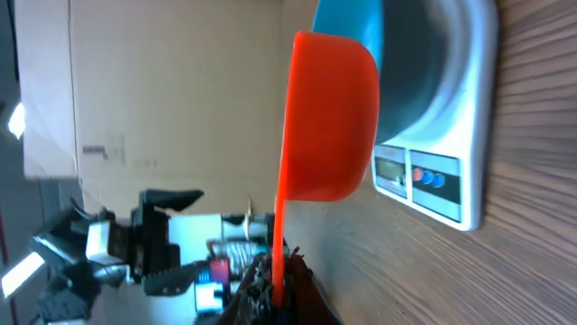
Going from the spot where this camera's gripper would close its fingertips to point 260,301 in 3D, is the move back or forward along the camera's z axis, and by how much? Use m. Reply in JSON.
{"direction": "back", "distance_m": 0.032}

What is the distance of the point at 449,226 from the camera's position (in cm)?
27.2

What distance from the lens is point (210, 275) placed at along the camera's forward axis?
2857 mm

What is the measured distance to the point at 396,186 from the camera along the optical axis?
1.076 ft

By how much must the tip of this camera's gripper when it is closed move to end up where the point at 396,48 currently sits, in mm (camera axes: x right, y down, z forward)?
(73, -110, 99)

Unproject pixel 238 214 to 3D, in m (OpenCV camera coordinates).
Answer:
(-0.180, 0.201, 1.109)

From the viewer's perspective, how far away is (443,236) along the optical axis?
28.1cm

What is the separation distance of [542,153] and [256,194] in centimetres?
97.3

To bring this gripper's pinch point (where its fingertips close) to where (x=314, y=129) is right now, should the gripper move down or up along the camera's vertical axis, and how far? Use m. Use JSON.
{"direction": "up", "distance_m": 0.045}

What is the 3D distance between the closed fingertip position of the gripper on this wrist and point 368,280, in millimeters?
383

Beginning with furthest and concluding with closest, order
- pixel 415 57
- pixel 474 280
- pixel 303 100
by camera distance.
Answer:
1. pixel 474 280
2. pixel 415 57
3. pixel 303 100

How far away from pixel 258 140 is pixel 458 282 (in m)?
0.874

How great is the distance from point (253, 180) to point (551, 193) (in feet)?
3.156

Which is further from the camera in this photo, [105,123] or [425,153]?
[105,123]

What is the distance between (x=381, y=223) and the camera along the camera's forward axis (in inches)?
15.38

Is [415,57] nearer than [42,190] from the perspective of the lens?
Yes

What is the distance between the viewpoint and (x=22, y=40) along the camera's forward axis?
2.681 ft

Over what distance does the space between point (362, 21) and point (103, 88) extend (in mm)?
888

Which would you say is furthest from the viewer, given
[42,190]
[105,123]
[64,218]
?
[42,190]

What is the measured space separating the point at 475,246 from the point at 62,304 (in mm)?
525

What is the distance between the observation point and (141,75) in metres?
0.927

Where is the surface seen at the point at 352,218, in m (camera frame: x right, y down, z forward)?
(0.108, 0.095, 0.480)

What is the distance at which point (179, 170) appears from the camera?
1023 millimetres

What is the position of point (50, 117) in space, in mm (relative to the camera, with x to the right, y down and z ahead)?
(-710, -131, 875)

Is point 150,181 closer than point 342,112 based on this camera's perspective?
No

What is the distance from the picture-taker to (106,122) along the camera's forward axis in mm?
927

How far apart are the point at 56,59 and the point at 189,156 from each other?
47.4 centimetres
